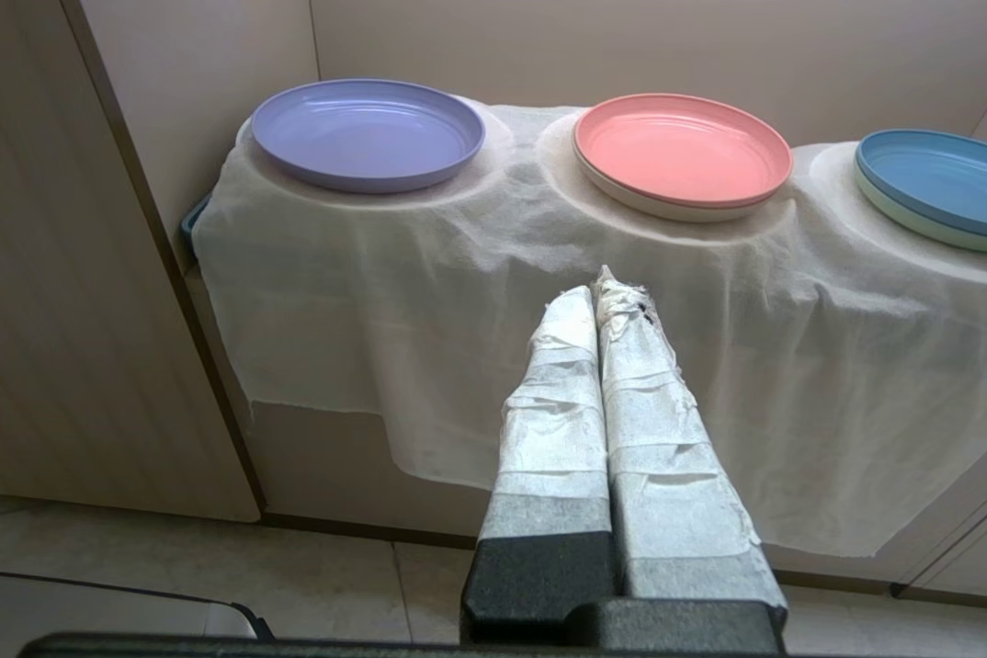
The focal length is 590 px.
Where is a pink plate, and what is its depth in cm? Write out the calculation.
Pixel: (682, 148)
Opposite edges: (575, 128), (789, 171)
Size in pixels = sqrt((789 - 575)^2 + (171 - 128)^2) = 218 px
Actual size: about 19.6 cm
Depth = focal length * actual size / size in pixels = 590 * 19.6 / 218 = 53.0 cm
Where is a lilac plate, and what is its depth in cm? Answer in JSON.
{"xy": [368, 134], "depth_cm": 54.5}
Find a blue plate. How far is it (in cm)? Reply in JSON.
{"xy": [971, 182], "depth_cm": 58.4}
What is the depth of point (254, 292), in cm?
48.8
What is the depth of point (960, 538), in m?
0.711
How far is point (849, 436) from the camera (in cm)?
54.2
